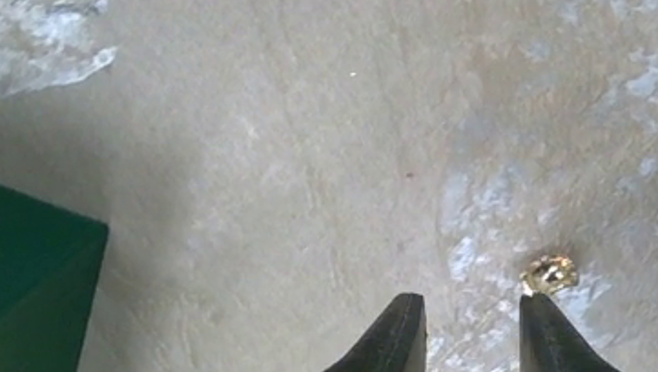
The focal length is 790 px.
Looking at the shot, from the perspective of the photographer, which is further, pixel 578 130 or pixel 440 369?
pixel 440 369

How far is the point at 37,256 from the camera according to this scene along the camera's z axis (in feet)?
0.602

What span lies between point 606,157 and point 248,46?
0.080 m

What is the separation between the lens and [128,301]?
207mm

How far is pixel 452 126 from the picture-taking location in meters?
0.171

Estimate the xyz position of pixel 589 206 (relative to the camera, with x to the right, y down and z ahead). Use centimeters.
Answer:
(5.8, 0.4, 16.9)

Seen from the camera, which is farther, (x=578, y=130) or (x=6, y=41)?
(x=6, y=41)

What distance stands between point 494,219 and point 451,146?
0.77 inches

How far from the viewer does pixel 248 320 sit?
7.87 inches

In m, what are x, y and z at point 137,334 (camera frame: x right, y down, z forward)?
(-0.047, 0.038, 0.209)

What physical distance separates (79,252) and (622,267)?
4.84 inches

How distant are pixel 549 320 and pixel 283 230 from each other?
0.269 ft

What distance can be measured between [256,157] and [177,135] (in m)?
0.018

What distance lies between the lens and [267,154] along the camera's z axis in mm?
184

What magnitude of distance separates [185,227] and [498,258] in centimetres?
7.4

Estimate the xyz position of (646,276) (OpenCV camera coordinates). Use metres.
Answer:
(0.072, 0.020, 0.171)

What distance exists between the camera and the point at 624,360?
179 millimetres

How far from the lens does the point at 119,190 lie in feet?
0.646

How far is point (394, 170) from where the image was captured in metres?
0.178

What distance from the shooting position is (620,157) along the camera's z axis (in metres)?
0.164

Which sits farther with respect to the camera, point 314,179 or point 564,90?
point 314,179
